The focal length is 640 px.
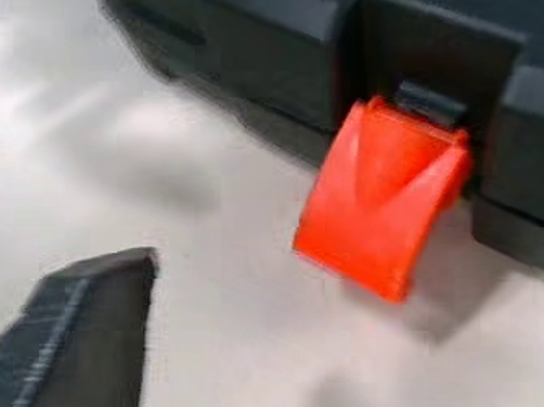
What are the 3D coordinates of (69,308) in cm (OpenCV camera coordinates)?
(-2.3, 1.2, 7.3)

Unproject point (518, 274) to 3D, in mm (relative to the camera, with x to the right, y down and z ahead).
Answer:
(58, 17, 146)

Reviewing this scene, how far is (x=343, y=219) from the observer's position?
135mm

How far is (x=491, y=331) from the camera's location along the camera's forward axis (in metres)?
0.140

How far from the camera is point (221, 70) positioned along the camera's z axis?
16.8 cm

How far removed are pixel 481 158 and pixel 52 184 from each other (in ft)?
0.395

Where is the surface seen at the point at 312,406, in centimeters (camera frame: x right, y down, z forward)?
(0.9, 4.5, 13.9)

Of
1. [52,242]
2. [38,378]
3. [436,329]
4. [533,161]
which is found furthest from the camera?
[52,242]

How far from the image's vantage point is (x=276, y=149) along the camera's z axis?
0.182m

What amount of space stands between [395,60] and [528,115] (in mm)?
35

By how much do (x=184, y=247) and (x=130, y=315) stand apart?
7.8 centimetres

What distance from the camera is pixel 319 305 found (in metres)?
0.152

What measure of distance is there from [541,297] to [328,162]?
0.058 metres

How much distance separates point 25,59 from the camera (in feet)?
0.721

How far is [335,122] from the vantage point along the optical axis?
0.491 ft

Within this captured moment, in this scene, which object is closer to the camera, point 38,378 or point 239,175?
point 38,378

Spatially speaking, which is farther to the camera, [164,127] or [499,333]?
[164,127]

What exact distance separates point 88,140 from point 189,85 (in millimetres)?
34

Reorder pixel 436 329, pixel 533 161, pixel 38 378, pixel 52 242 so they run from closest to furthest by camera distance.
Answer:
pixel 38 378
pixel 533 161
pixel 436 329
pixel 52 242

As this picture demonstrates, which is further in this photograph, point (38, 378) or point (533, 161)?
point (533, 161)

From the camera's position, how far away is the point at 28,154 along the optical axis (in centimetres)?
19.7

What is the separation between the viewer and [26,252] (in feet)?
0.581

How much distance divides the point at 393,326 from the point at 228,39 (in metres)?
0.077
